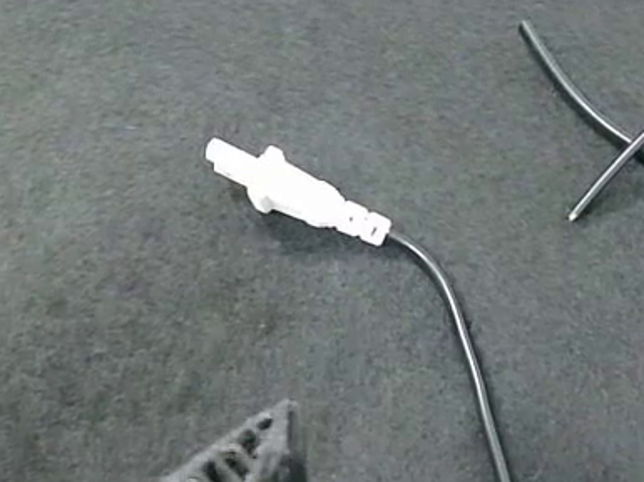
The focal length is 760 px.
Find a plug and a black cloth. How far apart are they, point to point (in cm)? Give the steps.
Plug: at (278, 186), depth: about 20.4 cm
Black cloth: at (69, 308), depth: about 21.3 cm
Offset in the image plane: about 6.8 cm
Depth offset = 21.3 - 20.4 = 0.9 cm
Straight-line distance = sqrt(offset in the image plane^2 + depth offset^2) = sqrt(6.8^2 + 0.9^2) = 6.9 cm
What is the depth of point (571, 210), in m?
0.218
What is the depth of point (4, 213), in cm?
22.7
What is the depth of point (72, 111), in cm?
24.2
